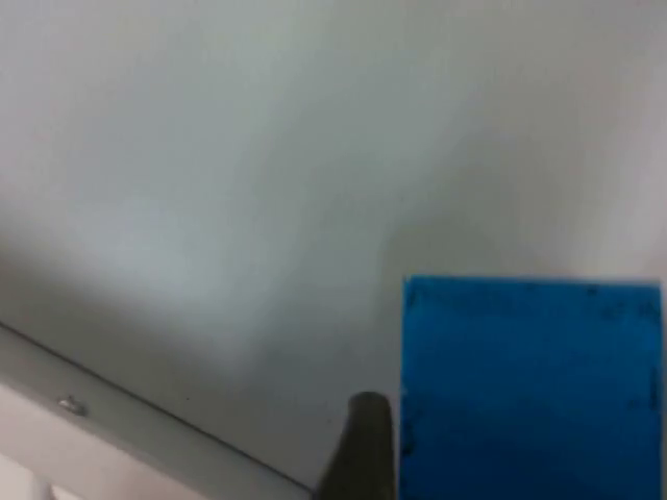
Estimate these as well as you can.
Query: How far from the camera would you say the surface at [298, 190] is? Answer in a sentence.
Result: Looking through the camera, the surface at [298, 190] is about 17.3 centimetres away.
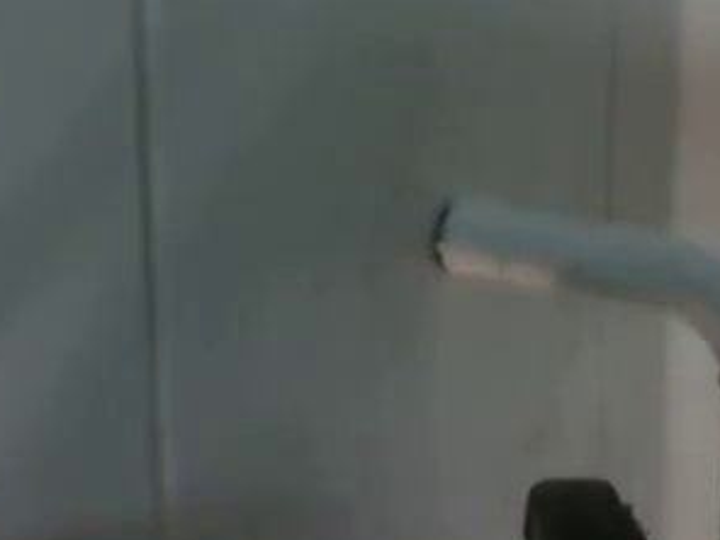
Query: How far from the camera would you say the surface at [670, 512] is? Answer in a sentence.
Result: Looking through the camera, the surface at [670, 512] is about 17.3 centimetres away.
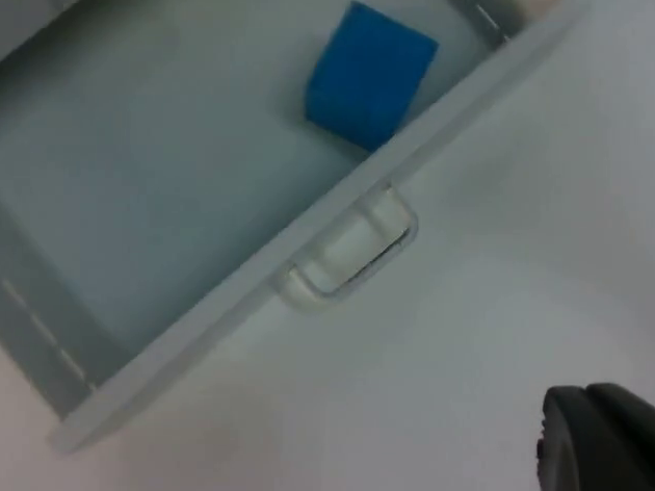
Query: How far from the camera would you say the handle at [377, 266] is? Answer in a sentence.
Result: Looking through the camera, the handle at [377, 266] is about 35.5 centimetres away.
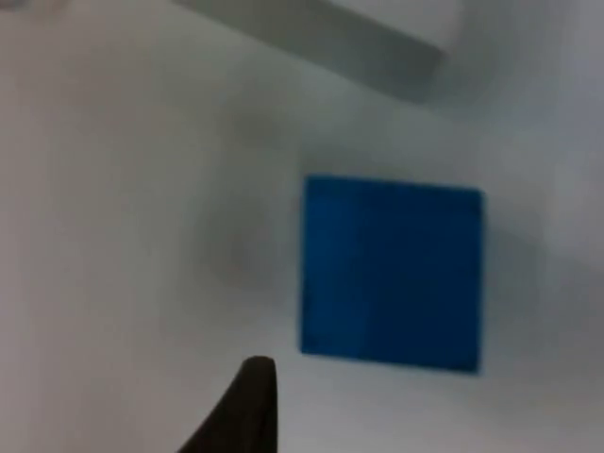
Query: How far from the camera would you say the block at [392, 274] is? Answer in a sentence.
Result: Looking through the camera, the block at [392, 274] is about 16.2 centimetres away.
